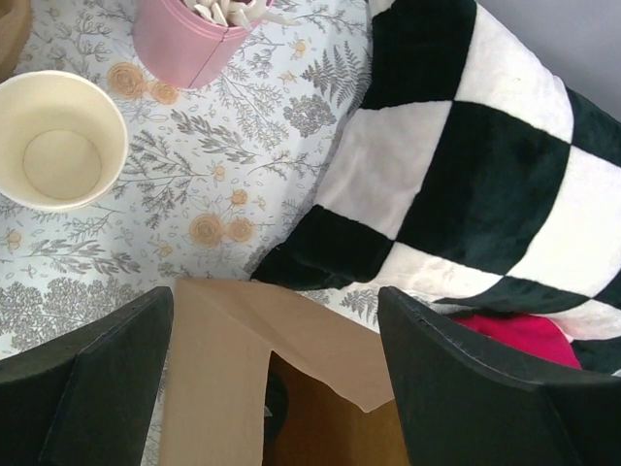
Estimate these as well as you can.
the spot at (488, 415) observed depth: 0.07 meters
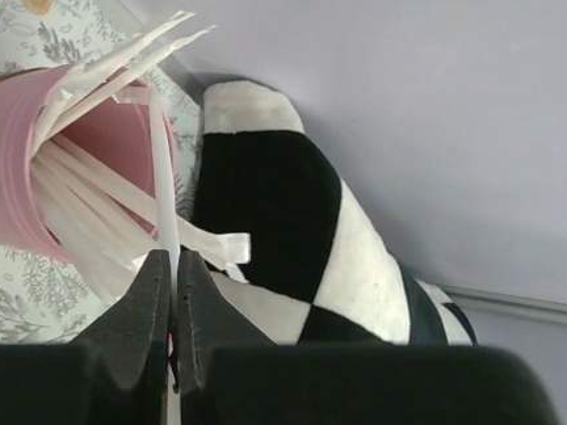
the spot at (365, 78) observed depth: 0.51 meters
